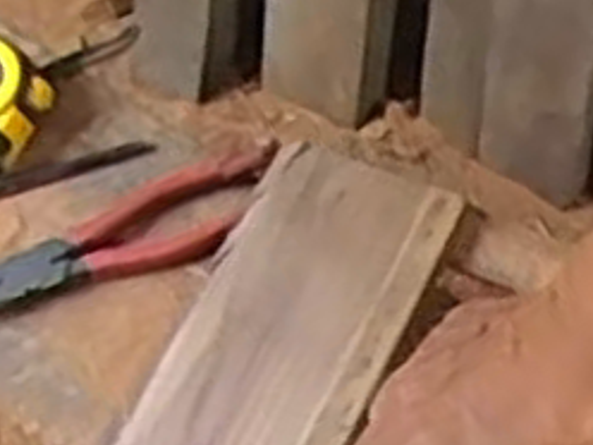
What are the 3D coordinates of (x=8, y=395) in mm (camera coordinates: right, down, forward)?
(-144, 88, 798)

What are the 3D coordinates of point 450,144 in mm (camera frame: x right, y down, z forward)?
(148, -75, 1421)

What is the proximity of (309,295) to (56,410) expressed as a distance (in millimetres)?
143

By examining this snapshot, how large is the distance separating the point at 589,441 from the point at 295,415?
0.246 m

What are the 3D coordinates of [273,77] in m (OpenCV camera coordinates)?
(-0.021, -0.140, 1.452)

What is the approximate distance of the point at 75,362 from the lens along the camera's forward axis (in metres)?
0.796

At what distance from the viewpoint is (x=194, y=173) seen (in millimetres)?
818

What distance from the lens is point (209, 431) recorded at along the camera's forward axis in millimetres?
740

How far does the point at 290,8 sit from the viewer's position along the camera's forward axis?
56.01 inches

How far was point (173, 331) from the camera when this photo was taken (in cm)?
79.2

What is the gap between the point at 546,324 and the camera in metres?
0.529

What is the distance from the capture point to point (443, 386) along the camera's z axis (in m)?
0.538

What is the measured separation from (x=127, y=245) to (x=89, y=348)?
5.7cm

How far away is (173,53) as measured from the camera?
1.439m

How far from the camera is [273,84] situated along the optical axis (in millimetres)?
1454
